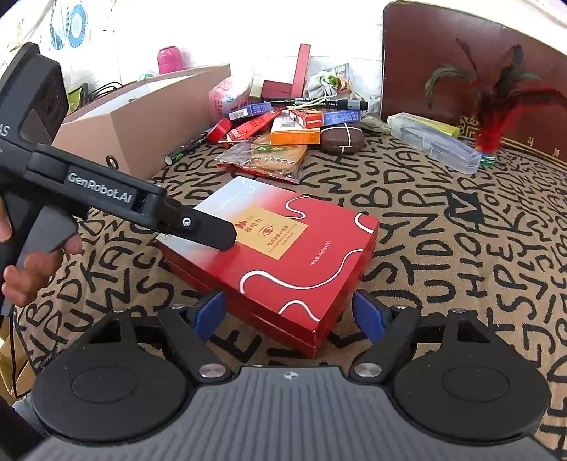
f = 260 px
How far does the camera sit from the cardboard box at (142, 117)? Looks like 29.8 centimetres.
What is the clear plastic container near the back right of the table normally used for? It is normally used for storing food or small items.
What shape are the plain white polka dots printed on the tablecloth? The tablecloth has no white polka dots; it is tan with black squiggly lines.
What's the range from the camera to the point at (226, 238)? The camera is 14.5 centimetres from the point at (226, 238).
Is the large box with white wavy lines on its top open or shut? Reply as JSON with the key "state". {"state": "shut"}
